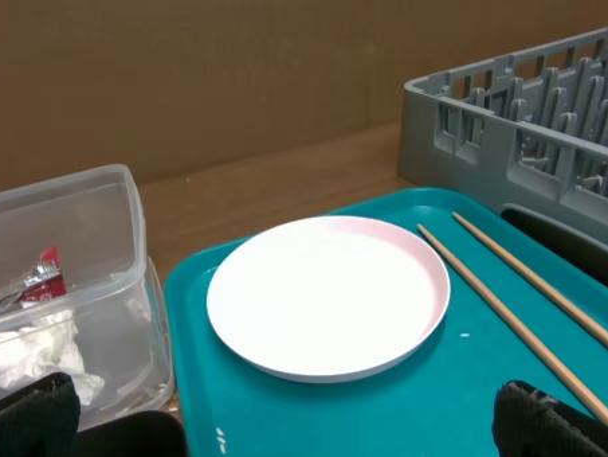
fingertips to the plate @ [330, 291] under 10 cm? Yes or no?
no

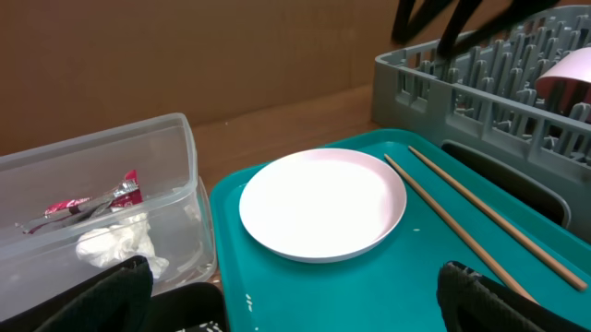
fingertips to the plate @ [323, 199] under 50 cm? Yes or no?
yes

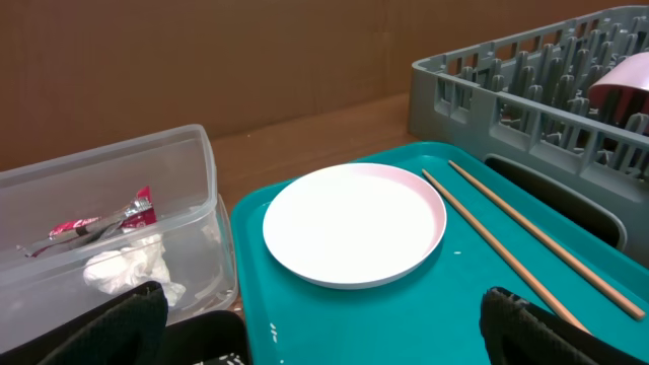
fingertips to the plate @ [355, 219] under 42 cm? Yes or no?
yes

